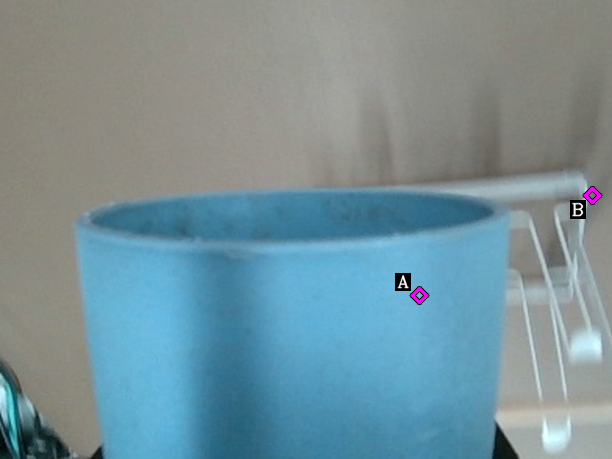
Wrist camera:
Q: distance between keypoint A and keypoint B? 17.9 in
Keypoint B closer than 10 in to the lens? No
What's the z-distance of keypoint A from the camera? 3.7 in
